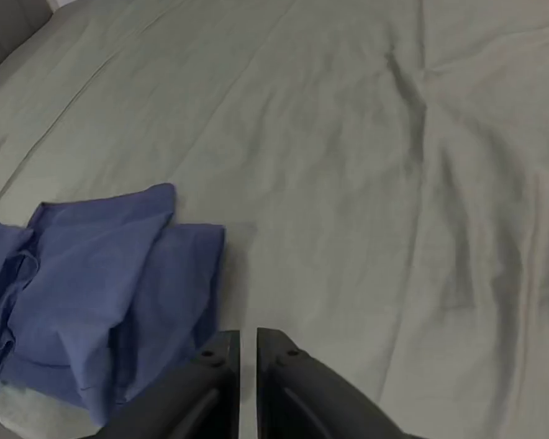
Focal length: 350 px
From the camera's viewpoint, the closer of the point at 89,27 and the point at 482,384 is the point at 482,384.
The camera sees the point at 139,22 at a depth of 23.9 inches.
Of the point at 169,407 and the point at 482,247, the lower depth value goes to the point at 169,407.
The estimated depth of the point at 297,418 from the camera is 2.9 inches.
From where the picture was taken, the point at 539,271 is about 8.4 inches away.
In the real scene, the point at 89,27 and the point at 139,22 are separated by 7.6 inches, point to point.
